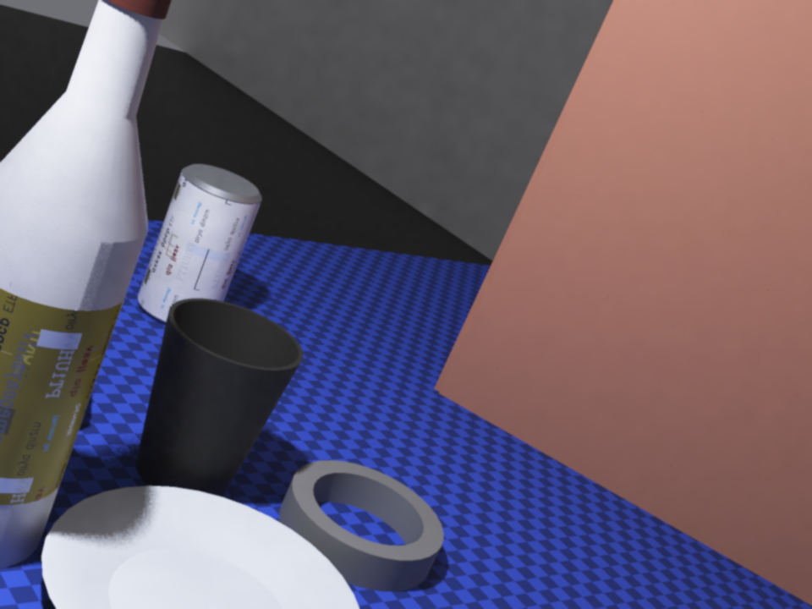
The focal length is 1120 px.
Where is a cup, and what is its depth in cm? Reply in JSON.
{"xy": [212, 393], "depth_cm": 64.5}
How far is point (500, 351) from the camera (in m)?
0.96
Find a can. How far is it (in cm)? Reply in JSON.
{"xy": [200, 238], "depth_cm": 86.7}
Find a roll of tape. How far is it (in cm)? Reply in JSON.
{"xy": [372, 499], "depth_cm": 75.5}
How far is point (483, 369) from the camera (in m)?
0.97
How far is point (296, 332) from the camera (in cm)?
98.9
